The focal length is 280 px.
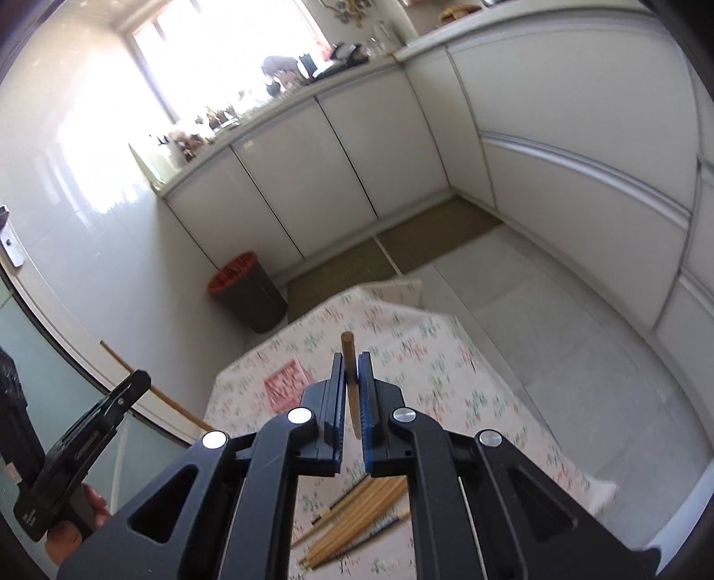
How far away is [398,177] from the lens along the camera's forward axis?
117.1 centimetres

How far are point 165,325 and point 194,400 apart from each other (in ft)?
0.86

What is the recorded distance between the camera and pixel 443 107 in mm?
827

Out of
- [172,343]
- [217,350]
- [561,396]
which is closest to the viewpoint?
[561,396]

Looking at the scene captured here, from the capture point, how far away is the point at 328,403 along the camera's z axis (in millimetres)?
84

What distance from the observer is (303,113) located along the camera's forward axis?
929 millimetres

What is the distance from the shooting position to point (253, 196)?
1092 millimetres

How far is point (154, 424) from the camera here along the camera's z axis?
1.439 feet

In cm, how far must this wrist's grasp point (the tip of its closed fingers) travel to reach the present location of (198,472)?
9.0

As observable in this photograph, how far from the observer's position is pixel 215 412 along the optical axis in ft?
1.86

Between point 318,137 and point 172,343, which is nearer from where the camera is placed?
point 172,343

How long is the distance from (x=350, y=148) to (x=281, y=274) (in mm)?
692

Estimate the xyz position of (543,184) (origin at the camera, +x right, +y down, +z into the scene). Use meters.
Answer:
(0.524, -0.305, 0.573)

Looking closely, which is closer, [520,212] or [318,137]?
[520,212]

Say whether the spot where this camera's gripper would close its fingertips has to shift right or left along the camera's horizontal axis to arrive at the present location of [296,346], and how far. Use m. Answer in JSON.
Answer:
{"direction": "left", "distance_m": 0.124}

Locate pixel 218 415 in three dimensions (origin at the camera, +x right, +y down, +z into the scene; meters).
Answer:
(-0.316, 0.285, 0.553)

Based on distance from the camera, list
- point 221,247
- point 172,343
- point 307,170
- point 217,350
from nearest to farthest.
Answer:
point 172,343 → point 217,350 → point 307,170 → point 221,247

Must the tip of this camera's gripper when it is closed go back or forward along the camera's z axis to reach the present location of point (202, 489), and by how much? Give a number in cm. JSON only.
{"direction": "back", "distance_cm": 8.7}

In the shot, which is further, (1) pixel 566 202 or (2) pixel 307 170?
(2) pixel 307 170

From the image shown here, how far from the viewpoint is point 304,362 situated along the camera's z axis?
0.56m

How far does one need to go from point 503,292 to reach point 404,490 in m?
0.67

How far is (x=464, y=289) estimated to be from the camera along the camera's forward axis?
0.85m

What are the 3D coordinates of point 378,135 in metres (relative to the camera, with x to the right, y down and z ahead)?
(0.114, -0.688, 1.038)

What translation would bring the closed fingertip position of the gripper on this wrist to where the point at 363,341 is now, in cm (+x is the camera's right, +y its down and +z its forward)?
(2.0, 5.4, 40.5)

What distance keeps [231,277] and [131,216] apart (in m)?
0.55

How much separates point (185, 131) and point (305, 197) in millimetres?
1001

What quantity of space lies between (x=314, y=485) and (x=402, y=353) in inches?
10.65
